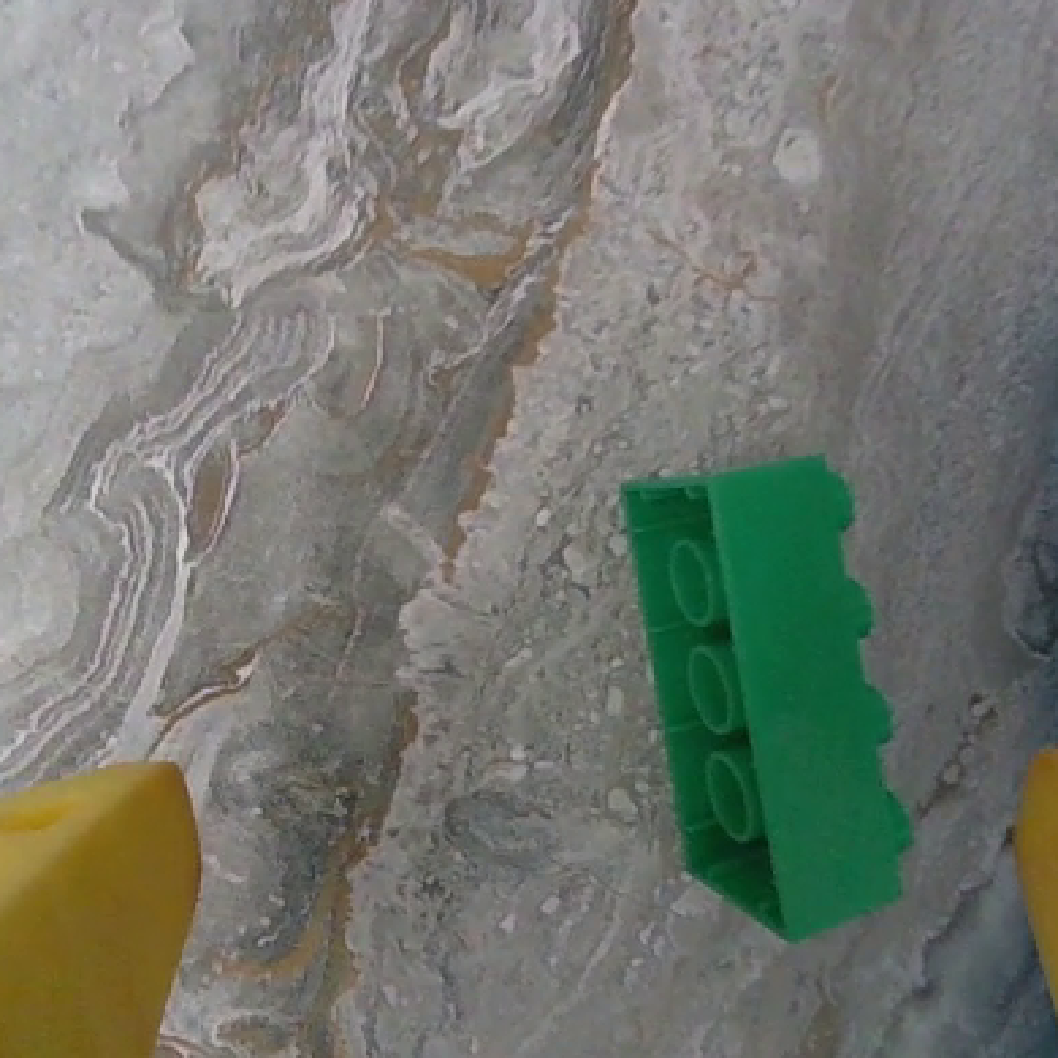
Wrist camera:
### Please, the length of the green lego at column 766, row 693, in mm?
approx. 63 millimeters

